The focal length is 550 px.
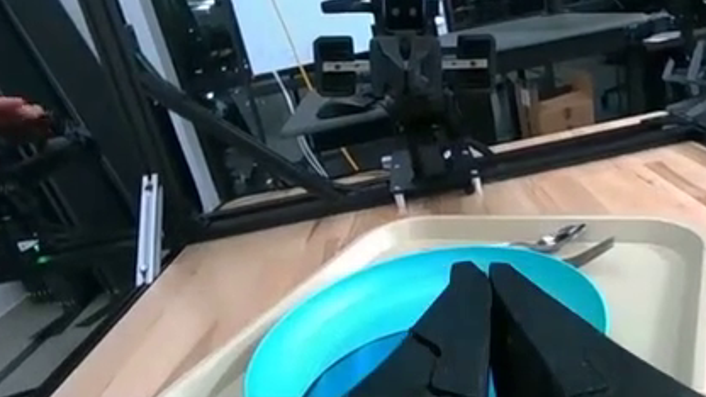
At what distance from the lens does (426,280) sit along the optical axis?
1.551ft

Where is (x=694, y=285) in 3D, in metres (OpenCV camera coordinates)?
(0.256, 0.066, 0.380)

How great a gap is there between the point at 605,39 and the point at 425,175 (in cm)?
59.3

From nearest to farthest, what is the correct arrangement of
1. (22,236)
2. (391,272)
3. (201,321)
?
(391,272) < (201,321) < (22,236)

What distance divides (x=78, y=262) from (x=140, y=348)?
0.340 meters

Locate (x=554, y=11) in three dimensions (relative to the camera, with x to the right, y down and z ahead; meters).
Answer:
(0.586, -0.548, 1.536)

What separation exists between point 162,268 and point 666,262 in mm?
592

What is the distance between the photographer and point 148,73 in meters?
0.736

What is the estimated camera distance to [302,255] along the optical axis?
2.181 feet

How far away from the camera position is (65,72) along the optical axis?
9.197 feet

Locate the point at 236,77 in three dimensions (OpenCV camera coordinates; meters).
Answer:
(-0.708, -0.762, 3.609)

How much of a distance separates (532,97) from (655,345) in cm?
324.4

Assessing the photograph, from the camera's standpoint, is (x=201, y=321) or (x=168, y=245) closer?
(x=201, y=321)

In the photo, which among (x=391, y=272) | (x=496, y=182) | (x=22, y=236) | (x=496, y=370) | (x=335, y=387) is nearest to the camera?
(x=496, y=370)

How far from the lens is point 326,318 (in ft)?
1.521

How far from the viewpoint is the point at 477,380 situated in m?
0.061

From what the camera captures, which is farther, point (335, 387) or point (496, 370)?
point (335, 387)

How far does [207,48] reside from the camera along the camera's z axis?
3.589m

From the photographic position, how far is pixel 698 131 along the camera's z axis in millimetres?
693

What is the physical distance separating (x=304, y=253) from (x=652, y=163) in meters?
0.450

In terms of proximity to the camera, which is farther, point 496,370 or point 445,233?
point 445,233

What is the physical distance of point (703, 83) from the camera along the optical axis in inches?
123.58

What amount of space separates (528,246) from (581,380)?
0.480 meters
